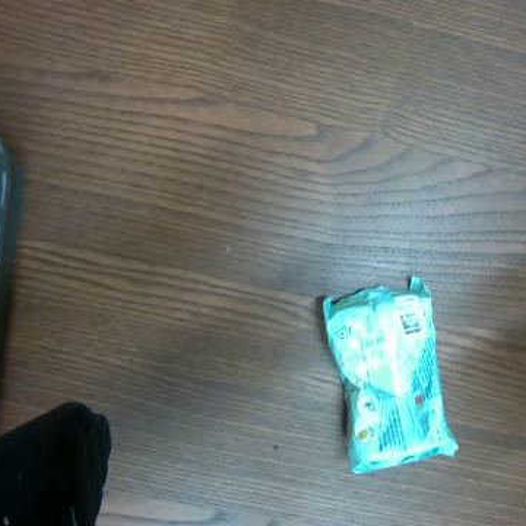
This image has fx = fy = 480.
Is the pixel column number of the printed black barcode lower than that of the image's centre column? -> no
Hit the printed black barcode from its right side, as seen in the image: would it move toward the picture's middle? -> yes
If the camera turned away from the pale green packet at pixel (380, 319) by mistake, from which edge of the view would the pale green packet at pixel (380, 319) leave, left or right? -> right
